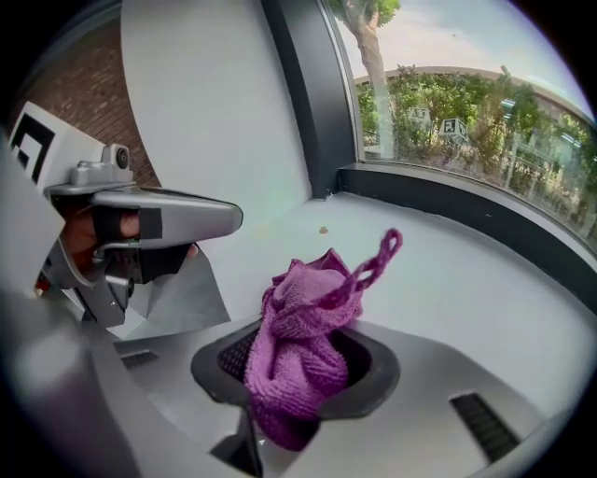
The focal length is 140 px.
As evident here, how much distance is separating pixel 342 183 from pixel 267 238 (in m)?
0.19

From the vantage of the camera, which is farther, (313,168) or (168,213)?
(313,168)

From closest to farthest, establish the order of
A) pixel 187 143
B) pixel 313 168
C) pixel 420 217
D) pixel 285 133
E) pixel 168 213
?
pixel 168 213 < pixel 187 143 < pixel 420 217 < pixel 285 133 < pixel 313 168

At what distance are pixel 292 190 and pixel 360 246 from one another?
177 mm

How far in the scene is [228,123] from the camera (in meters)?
0.16

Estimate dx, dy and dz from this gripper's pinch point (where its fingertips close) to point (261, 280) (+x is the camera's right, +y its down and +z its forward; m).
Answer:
(-0.036, -0.010, 0.051)

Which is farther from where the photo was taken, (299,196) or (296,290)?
(299,196)

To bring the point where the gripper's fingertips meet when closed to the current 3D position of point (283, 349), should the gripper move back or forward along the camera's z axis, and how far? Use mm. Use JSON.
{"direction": "back", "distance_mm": 41}

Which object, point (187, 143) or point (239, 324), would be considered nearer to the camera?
point (239, 324)

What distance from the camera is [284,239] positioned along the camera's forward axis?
0.21 m

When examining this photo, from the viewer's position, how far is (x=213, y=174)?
17.5cm

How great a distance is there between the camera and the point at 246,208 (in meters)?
0.23

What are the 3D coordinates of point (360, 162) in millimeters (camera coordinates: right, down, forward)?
(141, -184, 281)

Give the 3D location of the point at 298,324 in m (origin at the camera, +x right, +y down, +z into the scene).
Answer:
(0.000, 0.043, 0.069)

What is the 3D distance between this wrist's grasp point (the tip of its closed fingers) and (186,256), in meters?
0.11

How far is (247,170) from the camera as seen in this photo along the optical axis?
20.5 cm

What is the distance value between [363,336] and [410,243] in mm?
141

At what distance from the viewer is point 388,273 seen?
126 mm

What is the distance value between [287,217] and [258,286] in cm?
15.1

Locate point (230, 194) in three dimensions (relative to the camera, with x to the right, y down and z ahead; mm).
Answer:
(-107, -77, 203)

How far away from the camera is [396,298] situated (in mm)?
105

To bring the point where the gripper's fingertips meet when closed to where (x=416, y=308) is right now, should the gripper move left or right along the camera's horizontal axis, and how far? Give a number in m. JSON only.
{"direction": "right", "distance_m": 0.106}

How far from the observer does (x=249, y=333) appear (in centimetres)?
6.9

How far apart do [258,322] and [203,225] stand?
0.07 m

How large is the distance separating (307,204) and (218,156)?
7.20 inches

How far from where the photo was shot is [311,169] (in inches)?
10.33

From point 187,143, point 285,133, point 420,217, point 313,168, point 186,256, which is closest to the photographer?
point 186,256
